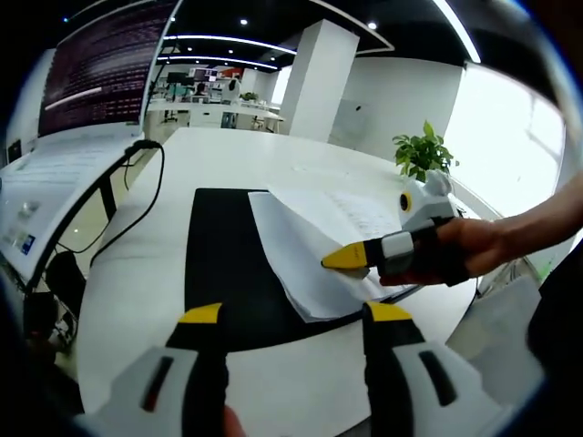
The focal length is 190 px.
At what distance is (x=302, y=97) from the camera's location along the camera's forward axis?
96.53 inches

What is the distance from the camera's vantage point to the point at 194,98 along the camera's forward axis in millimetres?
2644

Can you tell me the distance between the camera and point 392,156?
2.577 meters

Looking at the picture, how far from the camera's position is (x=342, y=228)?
0.361m

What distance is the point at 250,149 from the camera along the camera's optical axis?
2.193 ft

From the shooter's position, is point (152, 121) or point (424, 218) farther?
point (152, 121)

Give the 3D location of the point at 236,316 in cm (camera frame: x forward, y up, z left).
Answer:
(17.9, -10.4, 6.1)

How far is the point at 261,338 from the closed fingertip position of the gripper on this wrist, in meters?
0.089

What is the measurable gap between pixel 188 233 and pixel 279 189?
241 millimetres

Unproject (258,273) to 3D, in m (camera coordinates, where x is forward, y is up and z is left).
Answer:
(0.236, -0.070, 0.045)

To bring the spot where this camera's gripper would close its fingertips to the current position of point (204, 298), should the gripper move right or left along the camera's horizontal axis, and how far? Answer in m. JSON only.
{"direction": "left", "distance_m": 0.103}

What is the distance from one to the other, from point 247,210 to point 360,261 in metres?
0.226

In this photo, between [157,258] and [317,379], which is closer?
[317,379]

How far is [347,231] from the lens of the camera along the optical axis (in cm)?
35.5

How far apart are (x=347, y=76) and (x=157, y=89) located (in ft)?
15.853

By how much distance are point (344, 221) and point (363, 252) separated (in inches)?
7.88

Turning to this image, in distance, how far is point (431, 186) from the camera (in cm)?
19.2

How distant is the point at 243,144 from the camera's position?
0.719m

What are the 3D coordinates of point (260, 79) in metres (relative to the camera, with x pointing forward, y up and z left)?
(5.846, 5.301, 1.278)

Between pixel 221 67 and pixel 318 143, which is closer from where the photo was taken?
pixel 318 143

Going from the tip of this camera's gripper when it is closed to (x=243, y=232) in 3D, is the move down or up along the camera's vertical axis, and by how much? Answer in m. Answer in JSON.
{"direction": "up", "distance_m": 0.037}

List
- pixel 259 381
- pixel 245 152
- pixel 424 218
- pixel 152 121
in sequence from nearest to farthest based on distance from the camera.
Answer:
pixel 259 381 < pixel 424 218 < pixel 245 152 < pixel 152 121

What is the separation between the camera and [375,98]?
104.31 inches

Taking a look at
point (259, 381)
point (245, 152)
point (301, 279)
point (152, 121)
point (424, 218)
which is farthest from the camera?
point (152, 121)

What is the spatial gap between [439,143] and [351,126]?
2.743m

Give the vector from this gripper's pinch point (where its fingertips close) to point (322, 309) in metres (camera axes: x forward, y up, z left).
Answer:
(0.092, -0.050, -0.031)

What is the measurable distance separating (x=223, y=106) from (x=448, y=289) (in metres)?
3.052
